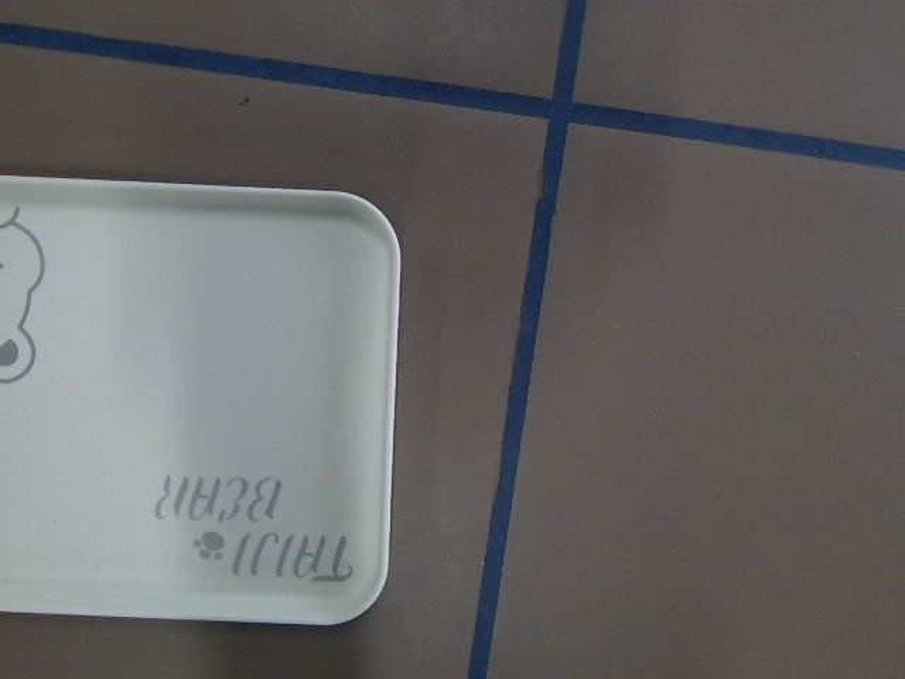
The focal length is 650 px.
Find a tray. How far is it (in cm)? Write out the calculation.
Position in the image: (200, 333)
Opposite edges: (184, 617), (201, 187)
Apparent size = sqrt((201 - 184)^2 + (617 - 187)^2) = 430 px
Physical size: about 22.6 cm
Distance = focal length * physical size / apparent size = 650 * 22.6 / 430 = 34.2 cm
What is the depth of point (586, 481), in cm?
35.2
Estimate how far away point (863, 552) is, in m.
0.359
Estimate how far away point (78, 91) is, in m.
0.328
